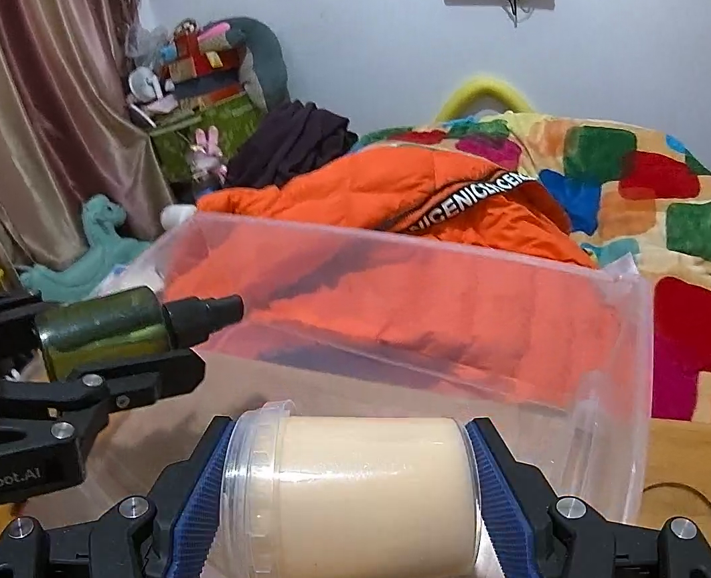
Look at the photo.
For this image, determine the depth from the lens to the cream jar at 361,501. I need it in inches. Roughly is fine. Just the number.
4
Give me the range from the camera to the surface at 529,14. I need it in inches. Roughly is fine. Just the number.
46
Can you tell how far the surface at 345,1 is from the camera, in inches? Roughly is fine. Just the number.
55
